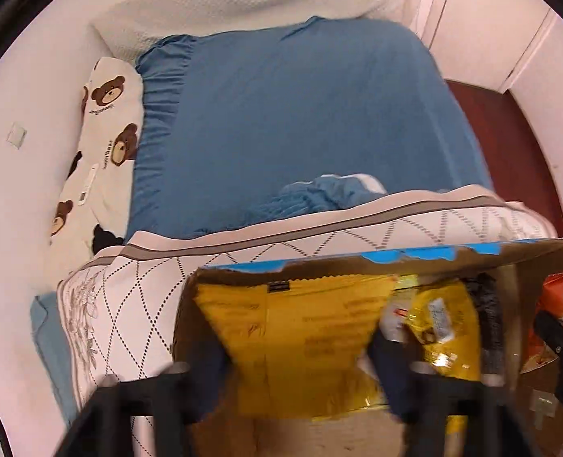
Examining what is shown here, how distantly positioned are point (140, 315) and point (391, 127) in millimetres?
691

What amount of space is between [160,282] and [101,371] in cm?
14.5

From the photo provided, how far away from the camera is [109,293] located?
0.735ft

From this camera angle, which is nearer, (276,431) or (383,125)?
(276,431)

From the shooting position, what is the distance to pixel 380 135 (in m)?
0.598

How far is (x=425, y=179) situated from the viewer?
552 mm

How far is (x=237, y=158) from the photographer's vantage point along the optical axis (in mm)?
622

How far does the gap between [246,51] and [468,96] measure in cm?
131.3

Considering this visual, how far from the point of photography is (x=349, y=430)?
0.502 ft

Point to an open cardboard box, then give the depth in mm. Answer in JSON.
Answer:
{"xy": [417, 262], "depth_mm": 102}

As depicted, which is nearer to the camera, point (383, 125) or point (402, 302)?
point (402, 302)

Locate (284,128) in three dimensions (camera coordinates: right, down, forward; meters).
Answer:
(0.006, -0.265, 0.629)

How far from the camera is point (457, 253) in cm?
10.1

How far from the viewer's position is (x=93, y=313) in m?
0.219

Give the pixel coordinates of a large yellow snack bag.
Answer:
(296, 339)

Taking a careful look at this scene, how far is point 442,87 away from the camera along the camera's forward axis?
62.5cm

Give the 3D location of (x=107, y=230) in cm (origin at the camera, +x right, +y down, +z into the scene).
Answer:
(-49.7, -0.4, 59.2)

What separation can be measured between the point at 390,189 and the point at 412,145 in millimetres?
155

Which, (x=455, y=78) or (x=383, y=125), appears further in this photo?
(x=455, y=78)
